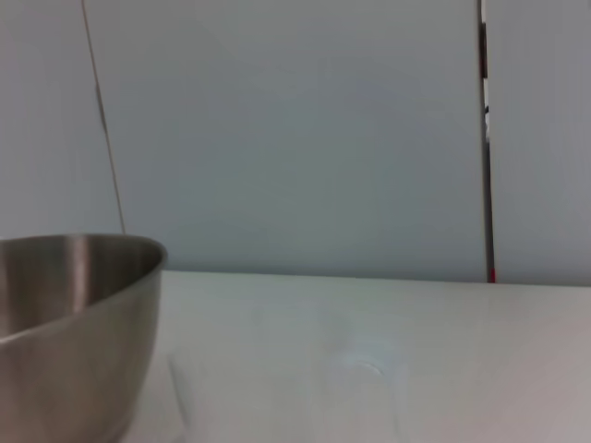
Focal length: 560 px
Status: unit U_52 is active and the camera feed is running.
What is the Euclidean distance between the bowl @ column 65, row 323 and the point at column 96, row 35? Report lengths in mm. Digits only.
469
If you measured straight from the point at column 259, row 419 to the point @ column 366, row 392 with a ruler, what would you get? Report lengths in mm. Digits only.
63
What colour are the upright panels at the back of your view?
Light bluish grey
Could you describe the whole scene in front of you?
I see a pale, smooth surface with a rounded metal container partly in view on the left. Behind it are large plain light grey panels with narrow gaps between them. A faint, see-through shape is also visible near the bottom middle.
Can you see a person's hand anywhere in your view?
No, there is no hand in view.
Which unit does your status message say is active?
U_52
